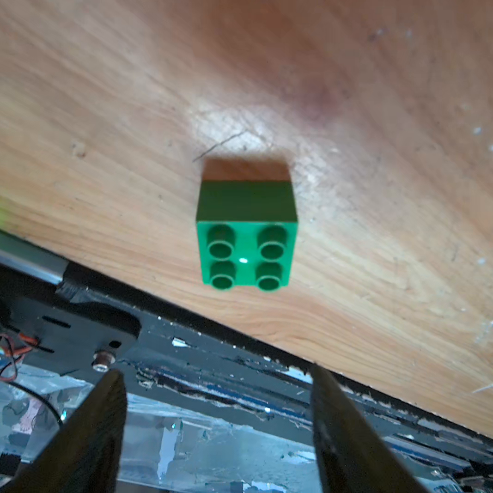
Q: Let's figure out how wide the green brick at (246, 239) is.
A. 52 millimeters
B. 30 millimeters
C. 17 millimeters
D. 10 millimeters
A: B
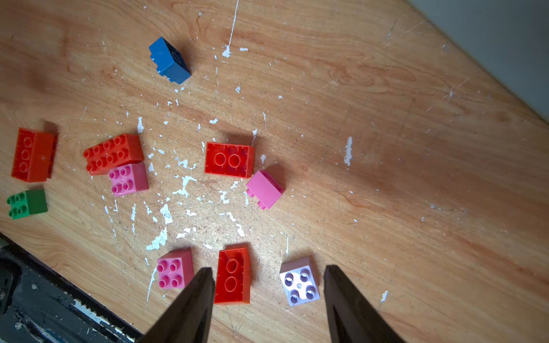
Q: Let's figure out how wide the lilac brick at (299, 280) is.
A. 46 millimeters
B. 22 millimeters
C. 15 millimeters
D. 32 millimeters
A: D
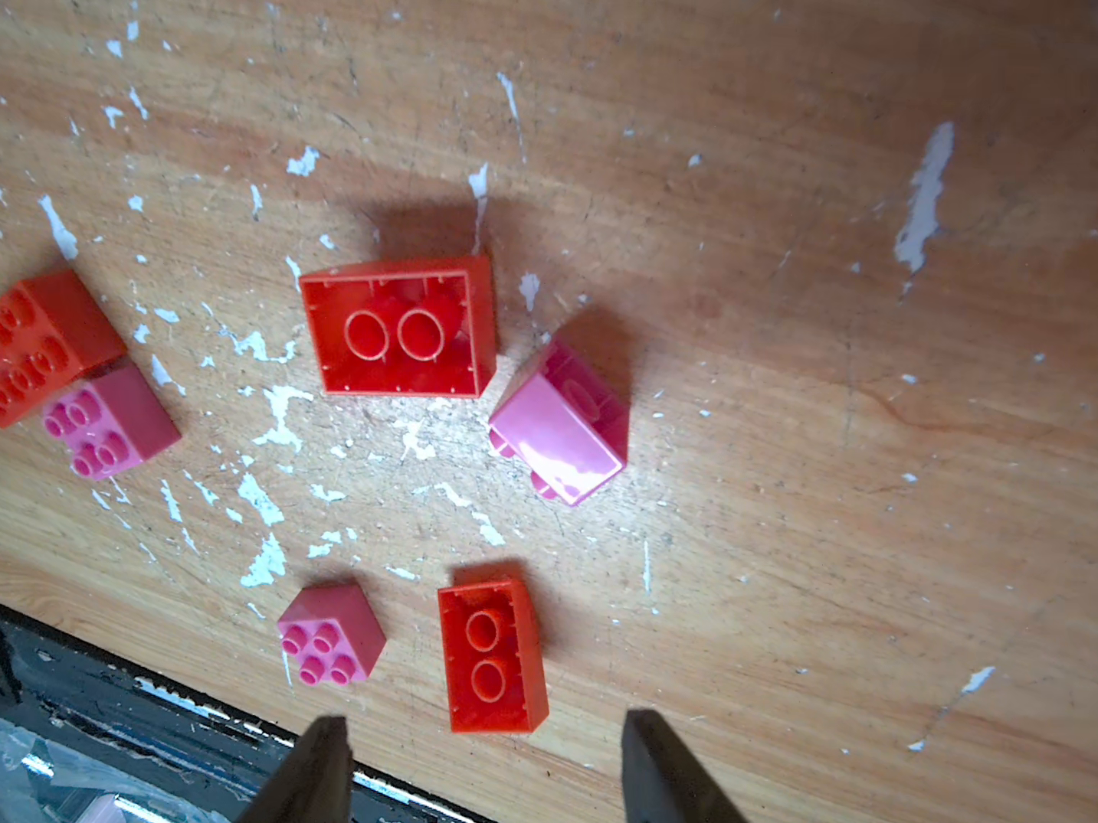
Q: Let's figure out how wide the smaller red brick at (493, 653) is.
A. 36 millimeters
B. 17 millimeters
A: A
